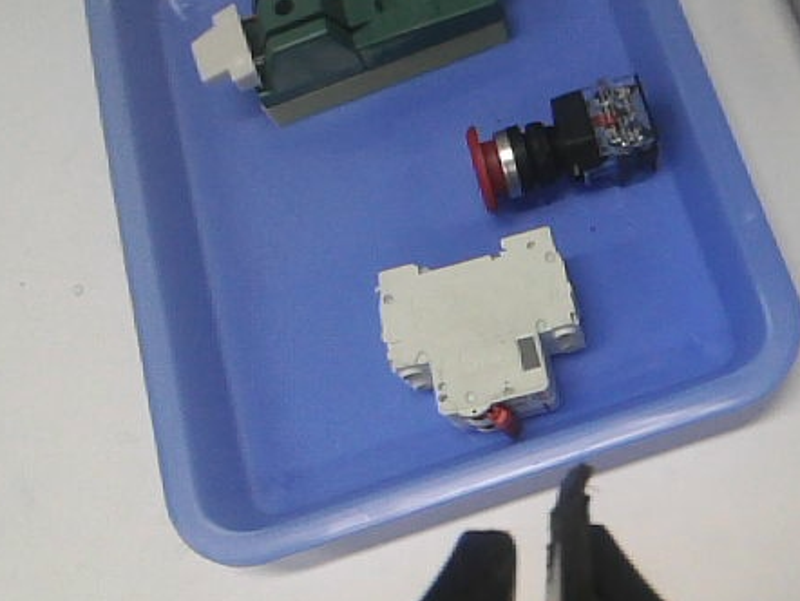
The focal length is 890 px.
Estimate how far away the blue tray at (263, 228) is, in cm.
37.6
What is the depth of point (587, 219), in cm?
39.1
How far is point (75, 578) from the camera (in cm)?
39.3
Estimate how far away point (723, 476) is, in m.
0.353
